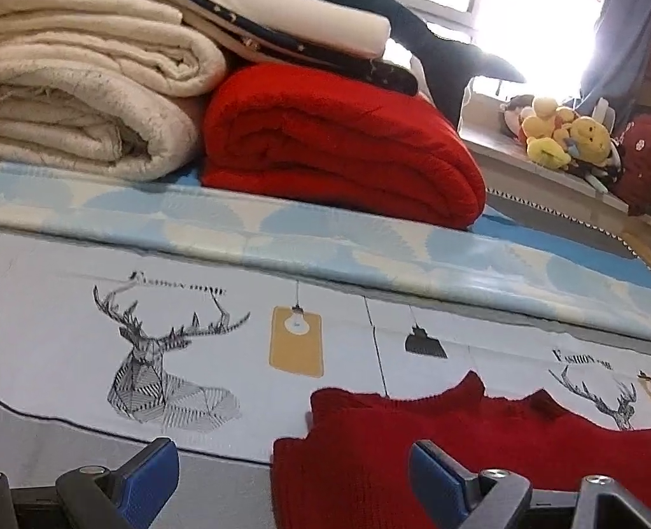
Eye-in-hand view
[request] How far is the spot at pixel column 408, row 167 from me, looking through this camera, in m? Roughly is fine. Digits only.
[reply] 0.88
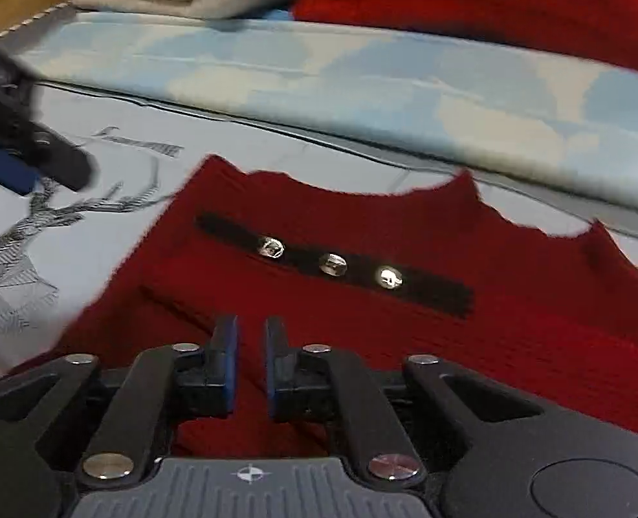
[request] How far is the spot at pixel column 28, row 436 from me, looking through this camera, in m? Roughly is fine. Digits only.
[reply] 0.06
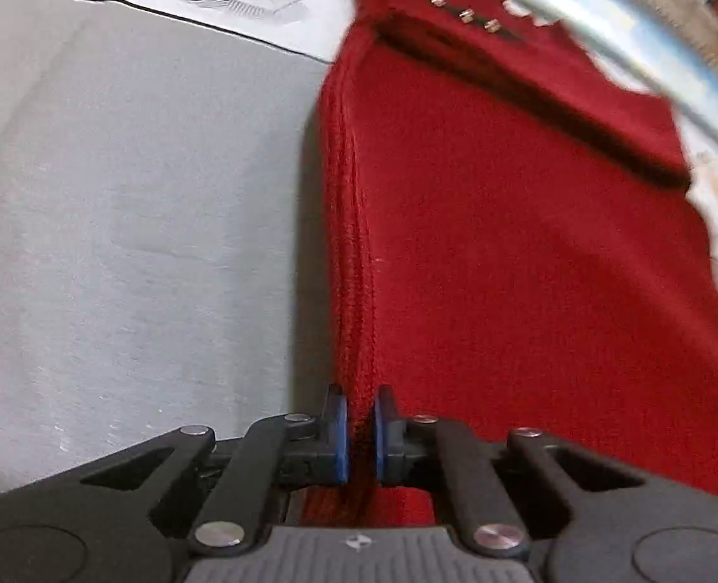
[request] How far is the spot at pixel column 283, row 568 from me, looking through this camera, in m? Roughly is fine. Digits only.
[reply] 0.05
